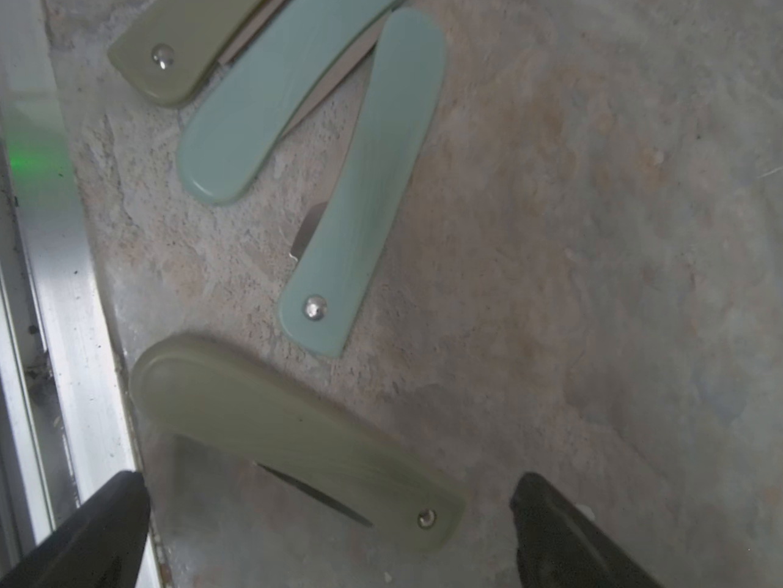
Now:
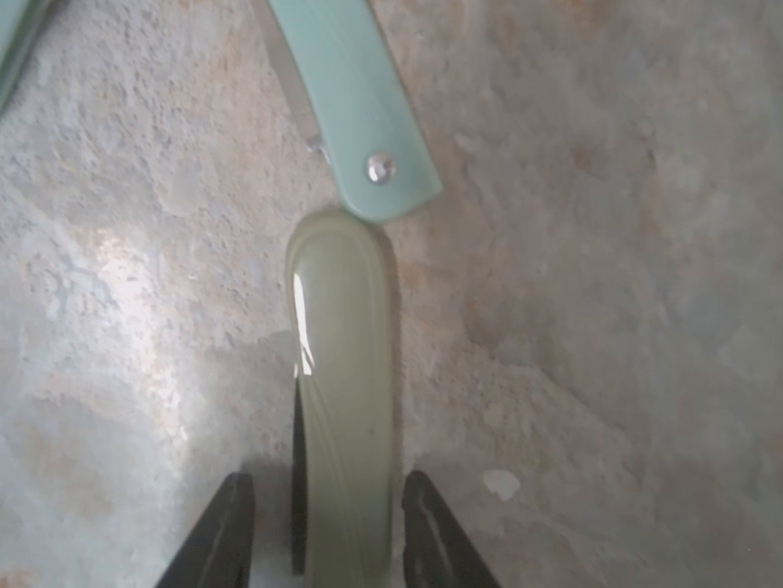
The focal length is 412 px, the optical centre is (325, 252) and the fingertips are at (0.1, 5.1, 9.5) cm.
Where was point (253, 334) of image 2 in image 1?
[413, 384]
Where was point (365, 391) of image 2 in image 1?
[490, 436]
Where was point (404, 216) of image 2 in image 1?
[526, 304]
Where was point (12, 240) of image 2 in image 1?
[239, 294]
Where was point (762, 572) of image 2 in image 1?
out of view
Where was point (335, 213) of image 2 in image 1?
[481, 297]
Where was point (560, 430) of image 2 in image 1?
[624, 475]
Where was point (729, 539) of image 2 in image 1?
[735, 567]
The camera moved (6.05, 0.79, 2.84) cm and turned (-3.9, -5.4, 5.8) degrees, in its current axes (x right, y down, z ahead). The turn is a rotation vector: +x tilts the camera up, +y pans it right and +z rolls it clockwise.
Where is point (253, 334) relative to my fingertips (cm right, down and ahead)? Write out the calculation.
Match in image 1: (413, 384)
Lens distortion: small
Corrected for the turn = (413, 384) rotated by (3.9, 5.4, -5.8) degrees = (464, 345)
Parallax in x = 464 − 253 = 211 px
Pixels from centre = 464 − 325 = 139 px
Depth = (focal length × move right − pixels from centre × move ahead) / parallax = (412 × 6.05 − 139 × 2.84) / 211 = (2492.6 − 394.76) / 211 = 2097.84 / 211 = 9.9 cm
Right of the camera ≈ -1.7 cm
Down from the camera ≈ 1.8 cm
From the fingertips = (right, down, depth) − fingertips = (-1.7, 1.8, 9.9) − (0.1, 5.1, 9.5) = (-1.8, -3.3, 0.4) cm
Between the fingers? no
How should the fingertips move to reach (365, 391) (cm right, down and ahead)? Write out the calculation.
Match in image 1: (490, 436)
Lens distortion: small
Corrected for the turn = (490, 436) rotated by (3.9, 5.4, -5.8) degrees = (549, 391)
Parallax in x = 549 − 365 = 184 px
Pixels from centre = 549 − 325 = 224 px
Depth = (focal length × move right − pixels from centre × move ahead) / parallax = (412 × 6.05 − 224 × 2.84) / 184 = (2492.6 − 636.16) / 184 = 1856.44 / 184 = 10.1 cm
Right of the camera ≈ 1.0 cm
Down from the camera ≈ 3.2 cm
From the fingertips = (right, down, depth) − fingertips = (1.0, 3.2, 10.1) − (0.1, 5.1, 9.5) = (0.9, -1.9, 0.6) cm
Between the fingers? maybe
